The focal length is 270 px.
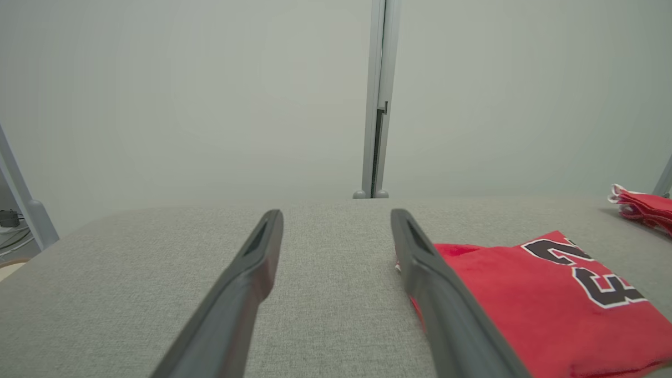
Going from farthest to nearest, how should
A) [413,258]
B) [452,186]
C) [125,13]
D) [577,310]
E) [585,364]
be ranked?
[452,186]
[125,13]
[577,310]
[585,364]
[413,258]

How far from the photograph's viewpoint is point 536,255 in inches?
10.47

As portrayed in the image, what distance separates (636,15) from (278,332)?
1.116 metres

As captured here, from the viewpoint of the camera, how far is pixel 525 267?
0.242 meters

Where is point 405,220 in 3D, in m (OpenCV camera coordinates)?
(0.024, 0.011, 0.094)

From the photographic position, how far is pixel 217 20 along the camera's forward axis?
25.15 inches

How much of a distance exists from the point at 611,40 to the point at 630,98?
0.627ft

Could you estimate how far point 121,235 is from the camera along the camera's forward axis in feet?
1.264

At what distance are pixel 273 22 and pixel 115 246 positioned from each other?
0.575m

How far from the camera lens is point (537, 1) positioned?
25.64 inches

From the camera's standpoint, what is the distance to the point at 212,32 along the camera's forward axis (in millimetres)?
647

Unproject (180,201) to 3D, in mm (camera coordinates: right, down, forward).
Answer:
(-457, 38, 801)

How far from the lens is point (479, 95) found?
0.741 meters

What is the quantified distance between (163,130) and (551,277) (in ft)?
2.772

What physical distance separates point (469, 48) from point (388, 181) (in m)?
0.413

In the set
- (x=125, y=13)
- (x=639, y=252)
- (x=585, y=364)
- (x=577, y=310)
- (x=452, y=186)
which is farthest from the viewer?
(x=452, y=186)

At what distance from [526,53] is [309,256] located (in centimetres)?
78.9

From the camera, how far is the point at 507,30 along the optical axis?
26.70 inches

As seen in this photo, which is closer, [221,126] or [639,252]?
[639,252]

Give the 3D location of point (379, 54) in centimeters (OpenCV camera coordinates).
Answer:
(11.1, -34.5, 69.8)

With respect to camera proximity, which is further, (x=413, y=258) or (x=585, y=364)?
(x=585, y=364)

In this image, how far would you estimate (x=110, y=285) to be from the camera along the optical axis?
0.935 ft

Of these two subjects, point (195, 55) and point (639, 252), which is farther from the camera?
point (195, 55)
